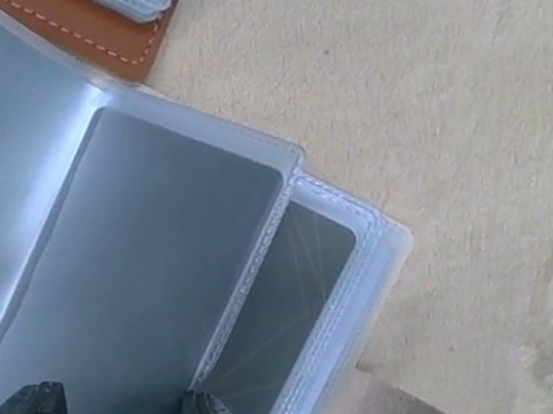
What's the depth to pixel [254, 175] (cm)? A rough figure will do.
16
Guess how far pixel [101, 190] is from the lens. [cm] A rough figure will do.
17
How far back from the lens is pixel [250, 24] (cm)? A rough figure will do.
19
